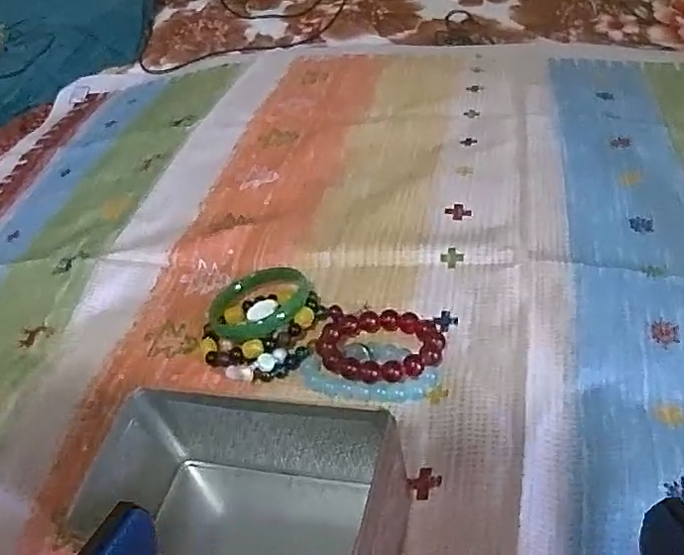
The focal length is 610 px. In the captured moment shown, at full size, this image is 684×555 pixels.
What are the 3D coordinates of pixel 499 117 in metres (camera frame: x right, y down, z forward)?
(0.151, -0.161, 0.576)

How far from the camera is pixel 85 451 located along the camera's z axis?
1.156ft

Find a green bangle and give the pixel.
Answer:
[260,304]

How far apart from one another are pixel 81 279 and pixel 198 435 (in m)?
0.246

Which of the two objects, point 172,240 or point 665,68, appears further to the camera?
point 665,68

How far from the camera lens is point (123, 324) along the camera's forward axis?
1.454ft

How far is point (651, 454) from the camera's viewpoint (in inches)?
11.27

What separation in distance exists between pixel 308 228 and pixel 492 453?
249mm

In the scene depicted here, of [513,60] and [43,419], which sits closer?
[43,419]

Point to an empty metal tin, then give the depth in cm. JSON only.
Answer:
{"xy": [252, 490], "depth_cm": 31.5}

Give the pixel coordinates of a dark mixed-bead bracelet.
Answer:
[263, 358]

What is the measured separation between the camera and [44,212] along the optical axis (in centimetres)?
61.0

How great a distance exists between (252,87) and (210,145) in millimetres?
134

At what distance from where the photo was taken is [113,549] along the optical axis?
0.306 ft

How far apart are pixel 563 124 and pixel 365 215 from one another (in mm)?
229

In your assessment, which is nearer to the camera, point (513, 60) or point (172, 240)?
point (172, 240)

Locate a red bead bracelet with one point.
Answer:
(381,347)

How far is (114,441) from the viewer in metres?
0.286

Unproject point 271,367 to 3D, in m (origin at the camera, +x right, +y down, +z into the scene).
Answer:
(-0.045, 0.056, 0.382)

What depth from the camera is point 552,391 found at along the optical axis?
329 millimetres

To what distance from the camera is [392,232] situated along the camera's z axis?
46.2cm
